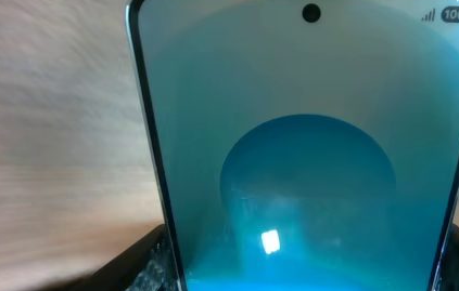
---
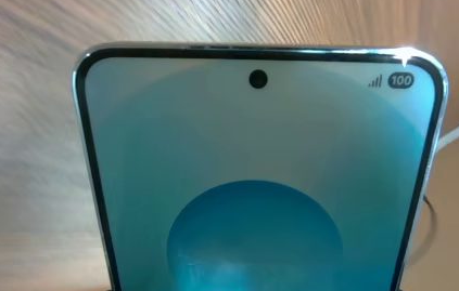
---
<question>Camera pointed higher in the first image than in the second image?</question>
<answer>No.</answer>
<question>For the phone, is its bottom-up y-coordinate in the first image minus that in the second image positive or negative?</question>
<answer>Positive.</answer>
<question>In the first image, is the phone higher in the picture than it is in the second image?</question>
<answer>Yes.</answer>
